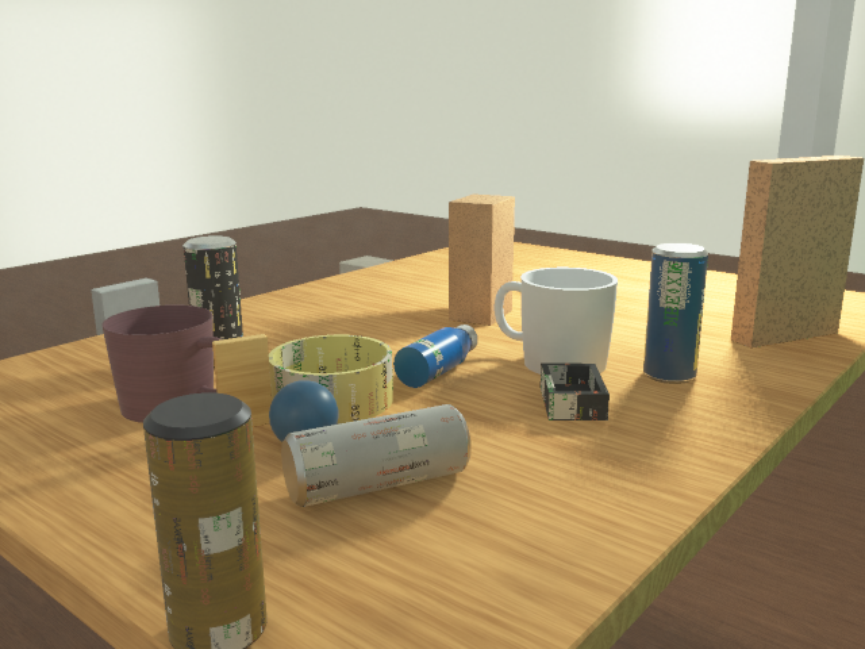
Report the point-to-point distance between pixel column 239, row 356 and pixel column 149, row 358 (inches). 3.2
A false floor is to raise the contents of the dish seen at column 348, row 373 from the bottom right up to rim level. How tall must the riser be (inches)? 1.8
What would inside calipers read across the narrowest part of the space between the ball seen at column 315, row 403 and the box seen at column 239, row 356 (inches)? 1.2
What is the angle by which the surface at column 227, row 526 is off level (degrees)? 90
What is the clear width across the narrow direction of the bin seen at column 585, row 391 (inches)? 1.6
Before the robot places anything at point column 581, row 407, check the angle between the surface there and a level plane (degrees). 90
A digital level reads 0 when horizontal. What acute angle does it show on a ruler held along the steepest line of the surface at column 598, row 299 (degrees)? 89
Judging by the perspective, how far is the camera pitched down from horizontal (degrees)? 17
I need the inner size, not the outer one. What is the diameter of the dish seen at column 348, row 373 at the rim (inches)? 4.2
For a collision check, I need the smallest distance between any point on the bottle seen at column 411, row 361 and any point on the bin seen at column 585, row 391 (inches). 3.5
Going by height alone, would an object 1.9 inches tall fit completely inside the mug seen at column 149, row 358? yep
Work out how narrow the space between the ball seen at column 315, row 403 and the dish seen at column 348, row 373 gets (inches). 0.6
